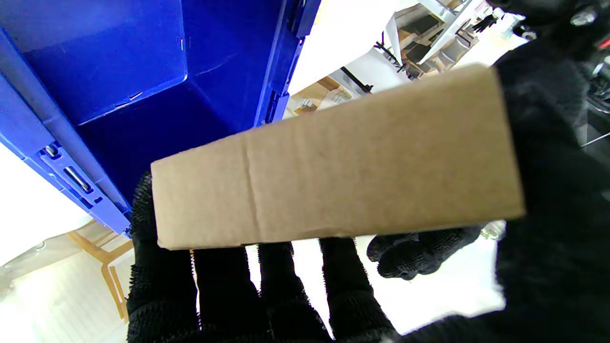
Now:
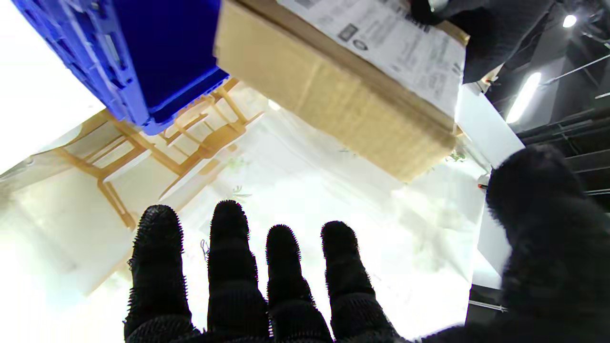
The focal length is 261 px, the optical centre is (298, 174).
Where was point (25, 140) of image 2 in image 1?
[28, 234]
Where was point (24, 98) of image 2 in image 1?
[31, 197]
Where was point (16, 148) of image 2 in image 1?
[18, 241]
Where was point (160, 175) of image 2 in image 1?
hidden
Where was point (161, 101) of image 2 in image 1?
hidden
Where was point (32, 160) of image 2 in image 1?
[43, 245]
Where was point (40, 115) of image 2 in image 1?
[46, 210]
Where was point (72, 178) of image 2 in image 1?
[78, 263]
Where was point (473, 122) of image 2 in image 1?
hidden
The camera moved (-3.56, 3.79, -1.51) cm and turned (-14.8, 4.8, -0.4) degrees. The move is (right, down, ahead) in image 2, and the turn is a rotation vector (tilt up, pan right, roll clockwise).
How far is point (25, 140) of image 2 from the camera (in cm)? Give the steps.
Match in image 1: (28, 234)
Lens distortion: too large to triangulate
Depth ≈ 35.5 cm
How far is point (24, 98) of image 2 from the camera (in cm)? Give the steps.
Match in image 1: (31, 197)
Lens distortion: too large to triangulate
Depth ≈ 30.5 cm
